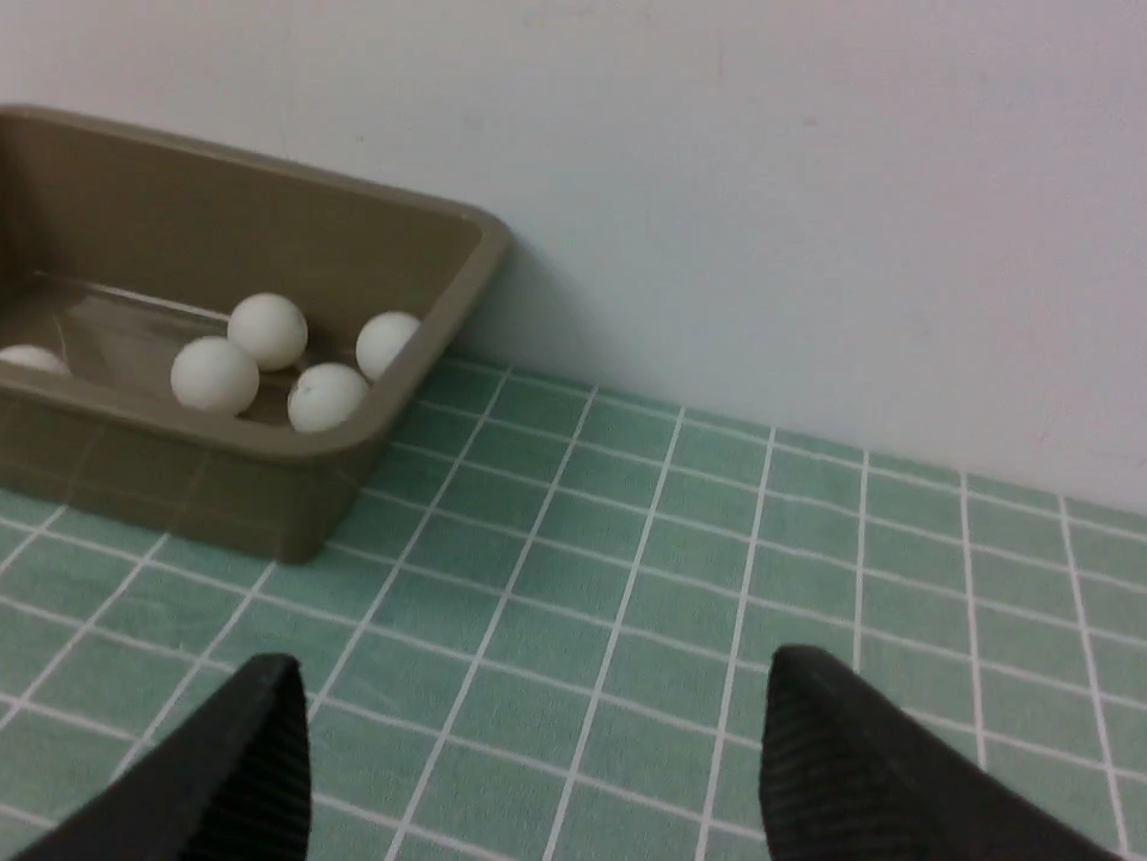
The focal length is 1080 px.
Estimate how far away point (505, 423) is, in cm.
55.7
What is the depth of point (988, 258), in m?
0.500
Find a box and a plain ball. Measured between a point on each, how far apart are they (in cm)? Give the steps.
Box: at (74, 234), depth ≈ 60.1 cm
Plain ball: at (265, 330), depth ≈ 54.4 cm
Difference across the image ≈ 13.2 cm
Depth difference = 60.1 − 54.4 = 5.7 cm
Straight-line distance = √(difference across the image² + depth difference²) = √(13.2² + 5.7²) = 14.4 cm
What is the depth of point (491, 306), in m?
0.586
